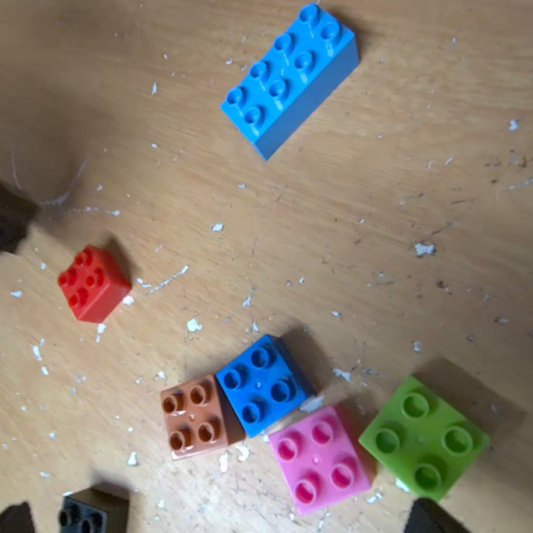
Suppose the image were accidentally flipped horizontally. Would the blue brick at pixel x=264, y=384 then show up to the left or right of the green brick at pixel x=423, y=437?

Right

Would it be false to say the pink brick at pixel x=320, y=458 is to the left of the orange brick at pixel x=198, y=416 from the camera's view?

Yes

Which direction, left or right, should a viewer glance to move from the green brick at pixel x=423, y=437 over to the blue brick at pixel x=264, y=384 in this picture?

Left

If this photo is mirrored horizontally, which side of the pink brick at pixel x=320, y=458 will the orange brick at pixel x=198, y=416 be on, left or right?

Right

